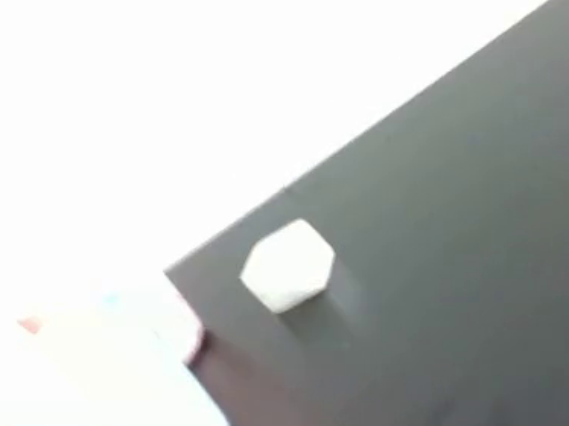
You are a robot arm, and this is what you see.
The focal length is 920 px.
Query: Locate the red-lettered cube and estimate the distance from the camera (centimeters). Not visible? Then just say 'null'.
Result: null
